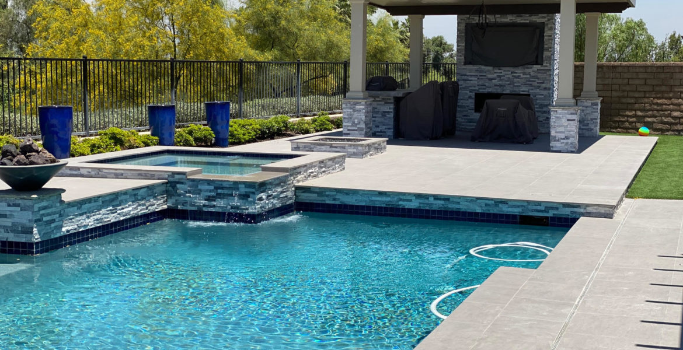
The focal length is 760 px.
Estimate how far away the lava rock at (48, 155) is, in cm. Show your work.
Edges: (40, 148), (58, 162)
True span ~ 21.9 cm
Span in the image = sqrt((58 - 40)**2 + (162 - 148)**2) = 23 px
Distance from the camera = focal length * true span / span in the image = 760 * 21.9 / 23 = 723.7 cm
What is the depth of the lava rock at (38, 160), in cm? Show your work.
Edges: (28, 159), (47, 158)
True span ~ 18.4 cm
Span in the image = sqrt((47 - 28)**2 + (159 - 158)**2) = 19 px
Distance from the camera = focal length * true span / span in the image = 760 * 18.4 / 19 = 736.0 cm
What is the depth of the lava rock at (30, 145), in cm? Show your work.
Edges: (18, 148), (39, 148)
True span ~ 20.5 cm
Span in the image = 39 - 18 = 21 px
Distance from the camera = focal length * true span / span in the image = 760 * 20.5 / 21 = 741.9 cm
